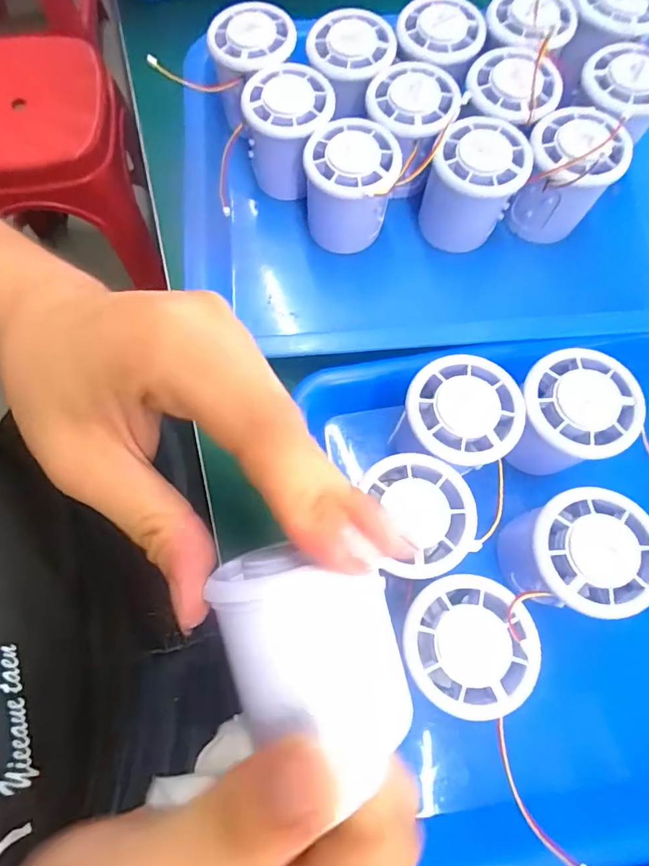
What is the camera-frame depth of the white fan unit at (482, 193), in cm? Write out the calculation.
Edge pixels: (504, 121), (440, 250)
Physical size across the line of sight ≈ 9.0 cm
Apparent size = √((504 - 440)² + (250 - 121)²) = 144 px
Focal length ≈ 480 px
Depth = focal length · physical size / apparent size = 480 · 9.0 / 144 = 30.0 cm
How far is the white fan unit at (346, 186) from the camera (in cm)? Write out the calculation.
Edge pixels: (354, 117), (354, 254)
Physical size across the line of sight ≈ 8.6 cm
Apparent size = 254 - 117 = 137 px
Depth = focal length · physical size / apparent size = 480 · 8.6 / 137 = 30.1 cm
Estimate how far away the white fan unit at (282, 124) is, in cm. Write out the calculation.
Edge pixels: (287, 62), (287, 201)
Physical size across the line of sight ≈ 9.0 cm
Apparent size = 201 - 62 = 139 px
Depth = focal length · physical size / apparent size = 480 · 9.0 / 139 = 31.1 cm
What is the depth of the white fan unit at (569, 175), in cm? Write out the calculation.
Edge pixels: (612, 117), (509, 229)
Physical size across the line of sight ≈ 9.4 cm
Apparent size = √((612 - 509)² + (229 - 117)²) = 152 px
Depth = focal length · physical size / apparent size = 480 · 9.4 / 152 = 29.7 cm
